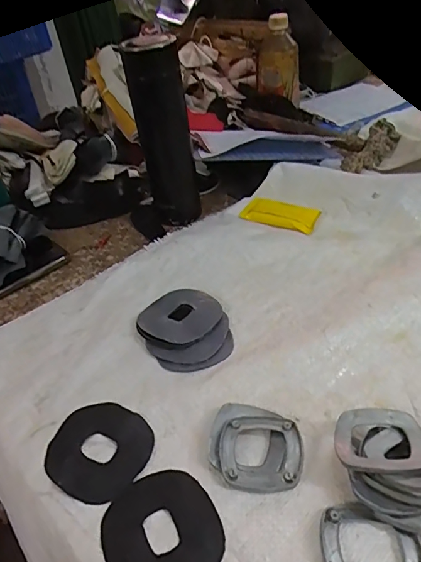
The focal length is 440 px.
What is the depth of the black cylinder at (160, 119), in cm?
56.7
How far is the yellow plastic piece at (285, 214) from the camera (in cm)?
58.9
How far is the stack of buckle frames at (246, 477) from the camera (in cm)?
34.2
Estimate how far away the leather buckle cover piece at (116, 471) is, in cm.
35.5
